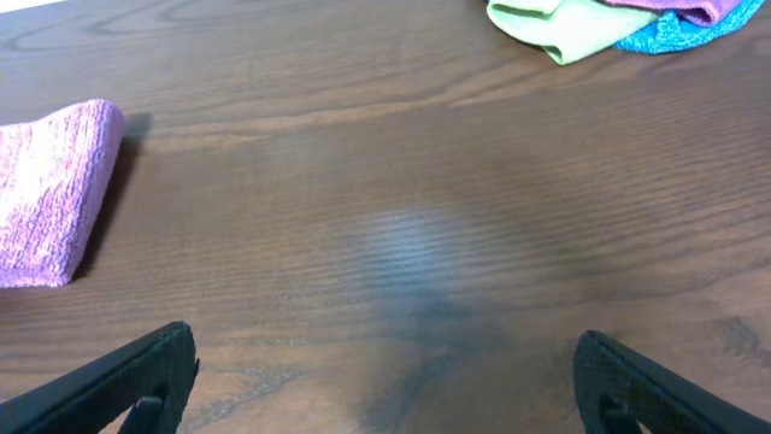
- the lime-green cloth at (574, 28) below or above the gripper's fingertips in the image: above
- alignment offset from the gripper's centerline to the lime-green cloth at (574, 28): right: 14.6 cm and up: 7.8 cm
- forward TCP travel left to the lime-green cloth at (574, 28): 26.0 cm
